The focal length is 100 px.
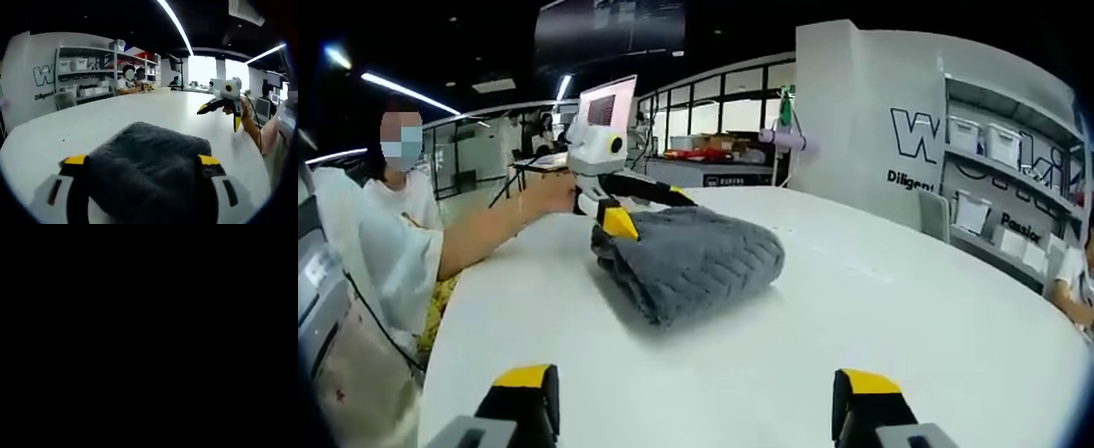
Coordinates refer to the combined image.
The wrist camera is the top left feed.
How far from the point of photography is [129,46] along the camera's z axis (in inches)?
137.34

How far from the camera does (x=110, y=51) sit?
2048 millimetres

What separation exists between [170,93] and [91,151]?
52.24 inches

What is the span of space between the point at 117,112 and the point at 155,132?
0.40m

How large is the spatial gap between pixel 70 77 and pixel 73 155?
247.7 centimetres

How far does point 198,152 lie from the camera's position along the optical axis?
0.393ft

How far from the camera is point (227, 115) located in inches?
16.61

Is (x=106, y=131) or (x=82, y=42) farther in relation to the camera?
(x=82, y=42)

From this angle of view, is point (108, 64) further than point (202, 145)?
Yes

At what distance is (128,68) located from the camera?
1.58 m

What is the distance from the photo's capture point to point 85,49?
5.031 feet

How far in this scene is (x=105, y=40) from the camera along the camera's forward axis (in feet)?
7.73

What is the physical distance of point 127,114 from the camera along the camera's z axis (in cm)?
48.3

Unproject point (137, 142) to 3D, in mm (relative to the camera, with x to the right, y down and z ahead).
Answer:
(-14, 49, 149)

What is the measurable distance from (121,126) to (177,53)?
6.00 meters

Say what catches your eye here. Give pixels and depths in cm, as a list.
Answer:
- white table (154, 112): 51.9 cm
- grey towel (149, 172): 9.9 cm

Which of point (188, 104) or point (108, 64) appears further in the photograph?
point (108, 64)

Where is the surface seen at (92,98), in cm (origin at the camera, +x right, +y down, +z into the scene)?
(-146.4, -36.9, 234.1)
